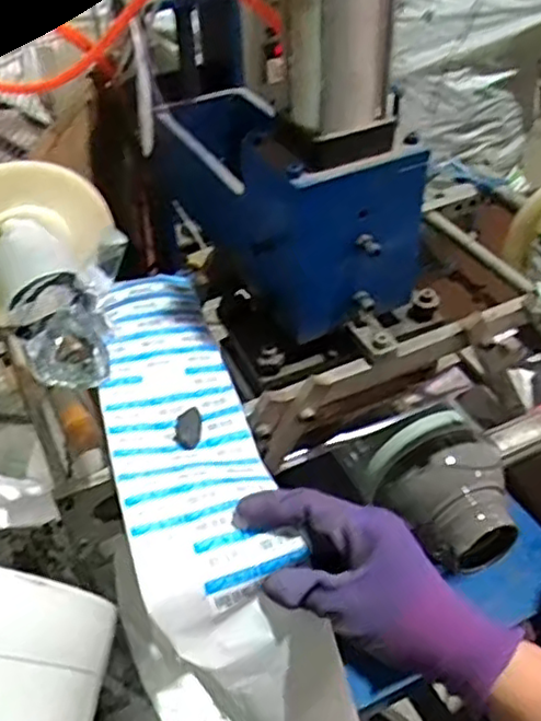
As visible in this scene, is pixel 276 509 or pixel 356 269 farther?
pixel 356 269

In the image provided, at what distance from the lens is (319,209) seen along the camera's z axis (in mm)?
578

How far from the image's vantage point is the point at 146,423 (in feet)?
1.853

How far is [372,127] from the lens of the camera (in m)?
0.548

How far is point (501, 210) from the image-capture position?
0.833m

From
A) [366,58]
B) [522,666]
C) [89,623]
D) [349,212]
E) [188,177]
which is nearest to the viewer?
[89,623]

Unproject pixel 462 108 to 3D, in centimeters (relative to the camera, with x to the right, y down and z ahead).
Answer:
(68.3, -89.5, 248.2)

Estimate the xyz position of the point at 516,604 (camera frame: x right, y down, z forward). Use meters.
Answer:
(0.333, 0.330, 0.986)

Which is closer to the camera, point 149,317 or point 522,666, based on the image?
point 522,666

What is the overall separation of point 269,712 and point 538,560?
2.155 ft

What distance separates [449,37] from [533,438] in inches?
68.85

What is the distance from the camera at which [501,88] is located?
2.418 metres

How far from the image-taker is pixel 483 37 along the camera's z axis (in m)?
2.300

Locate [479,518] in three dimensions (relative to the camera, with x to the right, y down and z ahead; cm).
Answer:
(21.8, 16.4, 75.3)

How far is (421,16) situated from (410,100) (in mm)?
275

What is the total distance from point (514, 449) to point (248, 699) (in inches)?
29.59

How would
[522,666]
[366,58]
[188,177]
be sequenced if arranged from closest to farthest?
[522,666] → [366,58] → [188,177]

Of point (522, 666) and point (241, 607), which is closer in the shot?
point (522, 666)

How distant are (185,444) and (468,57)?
220.7cm

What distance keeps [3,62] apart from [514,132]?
186.8 cm

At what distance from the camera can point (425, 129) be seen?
2.613m

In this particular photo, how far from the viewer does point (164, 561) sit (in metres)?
0.452

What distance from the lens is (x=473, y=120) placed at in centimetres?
251.6
